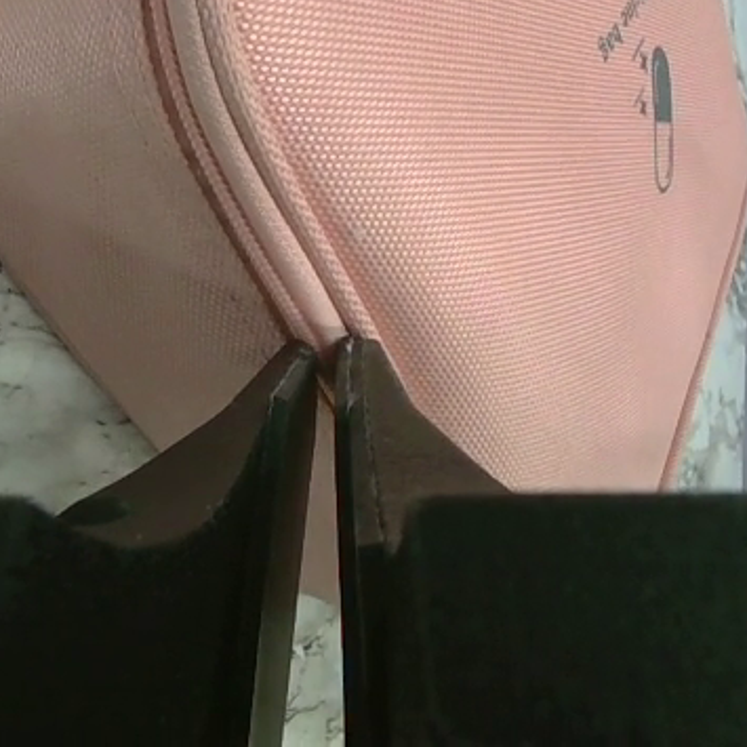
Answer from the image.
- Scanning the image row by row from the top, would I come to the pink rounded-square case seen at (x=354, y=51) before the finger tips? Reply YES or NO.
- YES.
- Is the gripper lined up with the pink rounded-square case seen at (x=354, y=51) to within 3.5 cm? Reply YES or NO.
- NO
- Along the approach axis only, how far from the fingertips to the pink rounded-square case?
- Something like 2.5 cm.
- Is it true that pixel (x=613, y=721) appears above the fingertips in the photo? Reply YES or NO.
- NO.
